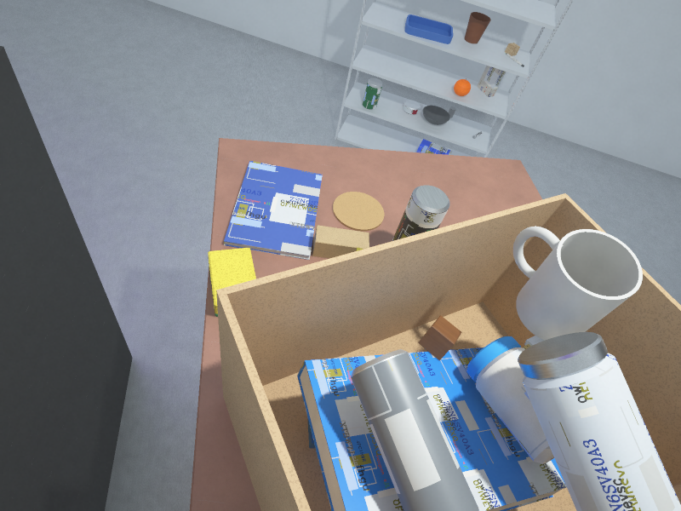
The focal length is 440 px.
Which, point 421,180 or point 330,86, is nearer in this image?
point 421,180

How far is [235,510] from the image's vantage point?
437mm

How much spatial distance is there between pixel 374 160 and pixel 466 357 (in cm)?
44.9

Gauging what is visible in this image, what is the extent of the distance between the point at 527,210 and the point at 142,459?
125.6cm

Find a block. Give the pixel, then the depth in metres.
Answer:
[440, 337], 0.474 metres

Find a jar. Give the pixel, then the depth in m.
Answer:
(594, 426), 0.316 m

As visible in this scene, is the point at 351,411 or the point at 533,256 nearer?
the point at 351,411

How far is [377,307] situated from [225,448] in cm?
22.4

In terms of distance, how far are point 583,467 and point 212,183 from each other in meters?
1.879

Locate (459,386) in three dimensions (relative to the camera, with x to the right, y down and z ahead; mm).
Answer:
(127, 140, 467)

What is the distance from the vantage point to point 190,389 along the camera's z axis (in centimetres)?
139.0

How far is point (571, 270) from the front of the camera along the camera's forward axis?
0.453 metres

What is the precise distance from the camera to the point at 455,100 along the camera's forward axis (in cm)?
200.8

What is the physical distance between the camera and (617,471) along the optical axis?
0.312 metres

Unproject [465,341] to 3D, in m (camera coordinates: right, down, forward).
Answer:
(0.174, 0.119, 0.609)

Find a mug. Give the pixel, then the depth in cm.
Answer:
[561,296], 39.0 cm

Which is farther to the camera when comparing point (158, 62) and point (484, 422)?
point (158, 62)

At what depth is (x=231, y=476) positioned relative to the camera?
455 mm

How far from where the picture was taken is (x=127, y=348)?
135.3 centimetres

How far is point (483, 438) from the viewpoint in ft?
1.405

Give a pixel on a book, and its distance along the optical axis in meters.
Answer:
(275, 210), 0.688 meters
